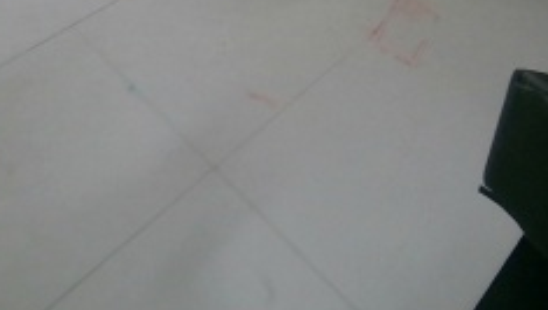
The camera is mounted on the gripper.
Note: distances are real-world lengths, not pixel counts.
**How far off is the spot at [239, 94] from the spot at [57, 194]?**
0.089 meters

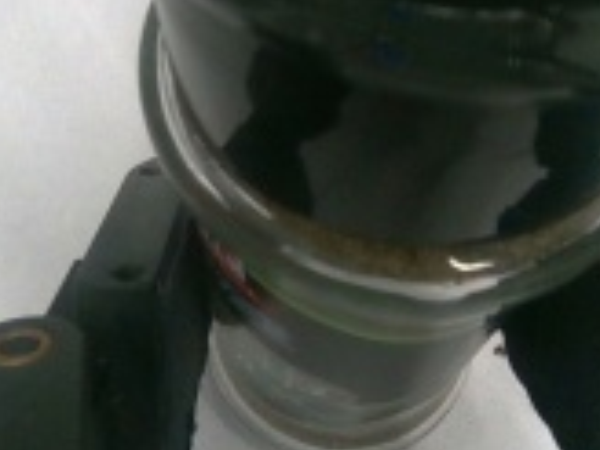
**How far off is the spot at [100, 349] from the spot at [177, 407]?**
0.009 meters

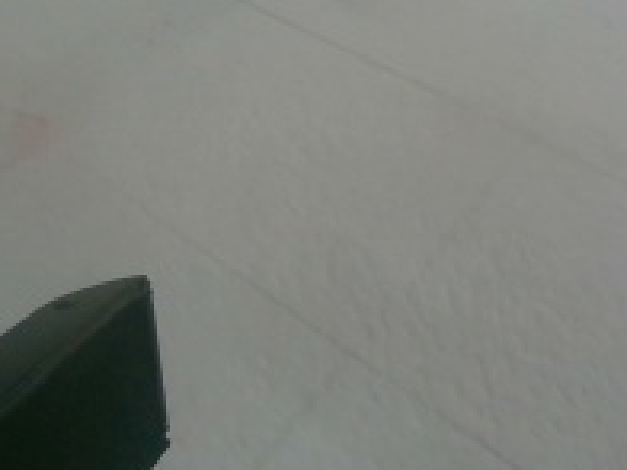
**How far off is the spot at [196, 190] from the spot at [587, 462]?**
0.150 meters

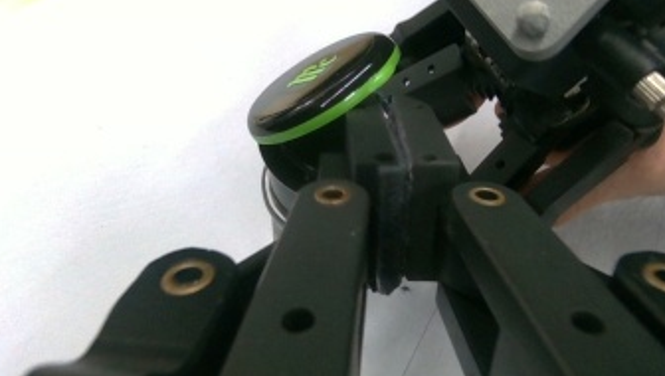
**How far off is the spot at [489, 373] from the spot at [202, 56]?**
0.244 meters

